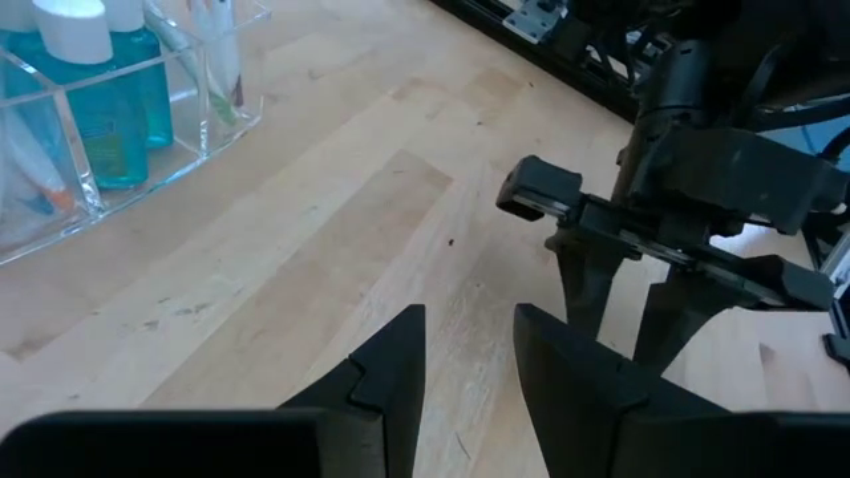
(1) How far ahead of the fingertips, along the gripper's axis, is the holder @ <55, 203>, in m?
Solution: About 0.094 m.
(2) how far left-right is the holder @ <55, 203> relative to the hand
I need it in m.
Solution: 0.183 m left.
